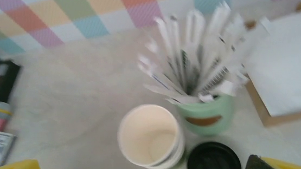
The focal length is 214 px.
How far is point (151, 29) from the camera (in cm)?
61.0
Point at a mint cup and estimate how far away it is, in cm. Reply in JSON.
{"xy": [204, 112], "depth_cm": 31.6}
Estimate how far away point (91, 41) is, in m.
0.675
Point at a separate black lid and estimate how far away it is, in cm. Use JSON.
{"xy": [213, 166], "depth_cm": 37.3}
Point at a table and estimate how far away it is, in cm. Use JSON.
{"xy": [78, 89], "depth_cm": 60.0}
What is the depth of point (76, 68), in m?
0.643
